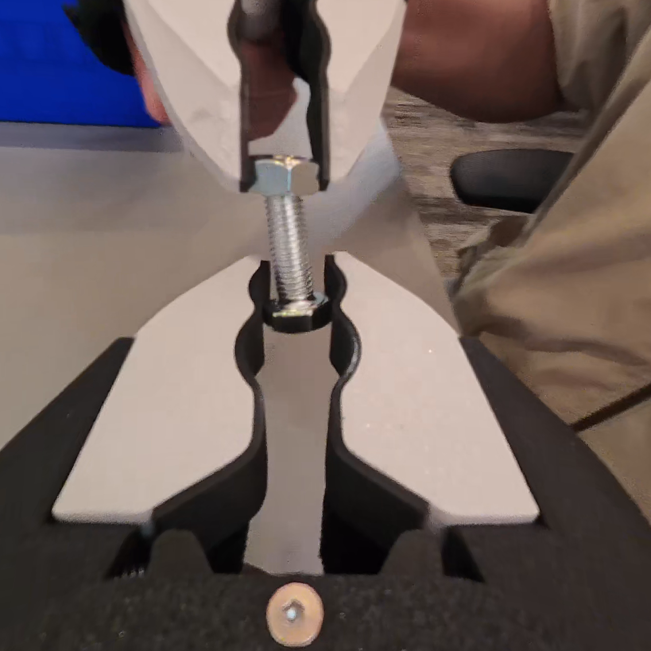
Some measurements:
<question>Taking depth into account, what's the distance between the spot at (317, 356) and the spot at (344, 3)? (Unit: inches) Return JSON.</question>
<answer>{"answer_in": 6.8}</answer>
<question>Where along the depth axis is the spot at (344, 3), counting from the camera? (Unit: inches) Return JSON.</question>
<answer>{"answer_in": 4.3}</answer>
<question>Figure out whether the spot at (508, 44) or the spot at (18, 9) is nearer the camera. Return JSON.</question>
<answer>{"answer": "spot at (18, 9)"}</answer>
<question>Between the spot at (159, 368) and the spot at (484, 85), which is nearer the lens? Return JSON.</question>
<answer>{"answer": "spot at (159, 368)"}</answer>
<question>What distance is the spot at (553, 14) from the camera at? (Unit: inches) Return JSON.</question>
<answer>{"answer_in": 13.5}</answer>
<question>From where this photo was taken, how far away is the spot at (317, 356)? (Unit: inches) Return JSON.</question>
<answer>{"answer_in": 9.9}</answer>
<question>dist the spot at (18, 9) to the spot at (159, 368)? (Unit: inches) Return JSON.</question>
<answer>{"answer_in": 12.1}</answer>
